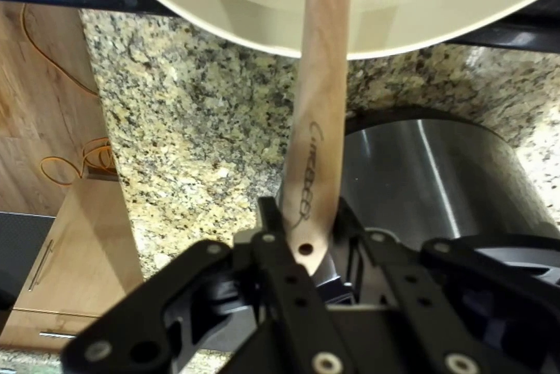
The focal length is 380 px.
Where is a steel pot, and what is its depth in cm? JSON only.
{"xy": [399, 176], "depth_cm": 29.7}
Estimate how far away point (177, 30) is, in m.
0.331
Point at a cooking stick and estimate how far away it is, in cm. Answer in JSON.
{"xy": [318, 125], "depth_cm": 14.6}
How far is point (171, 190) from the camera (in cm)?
49.8
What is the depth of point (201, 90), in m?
0.376
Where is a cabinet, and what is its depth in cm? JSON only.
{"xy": [80, 250], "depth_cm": 145.7}
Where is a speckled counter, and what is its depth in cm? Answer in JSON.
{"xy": [196, 130], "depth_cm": 41.5}
